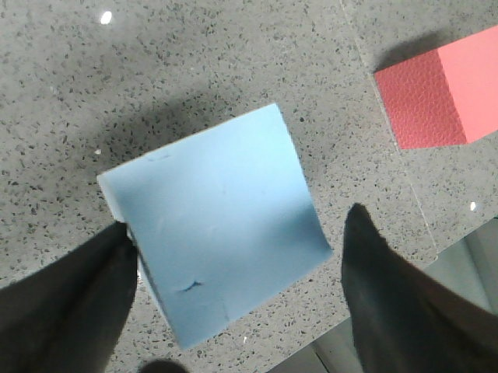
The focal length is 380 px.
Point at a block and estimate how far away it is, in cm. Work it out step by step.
Position in the image: (440, 95)
Opposite edges: (434, 50), (469, 142)
Apparent span = √((469 − 434)² + (142 − 50)²) = 98 px
Real span ≈ 5.8 cm
Distance from the camera = focal length × real span / apparent span = 380 × 5.8 / 98 = 22.5 cm
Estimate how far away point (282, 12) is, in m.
0.26
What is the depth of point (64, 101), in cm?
21.7
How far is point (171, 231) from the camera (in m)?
0.12
